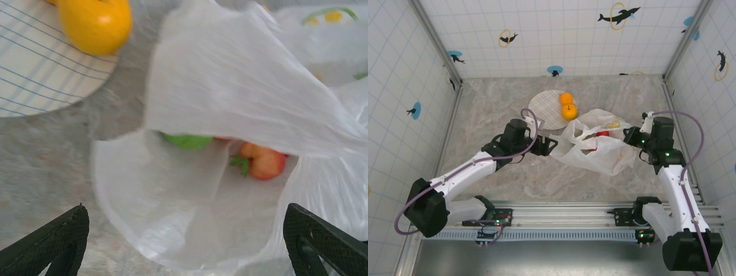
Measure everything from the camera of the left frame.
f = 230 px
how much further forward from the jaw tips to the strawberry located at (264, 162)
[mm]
~156 mm
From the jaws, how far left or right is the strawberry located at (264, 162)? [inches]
3.7 in to the right
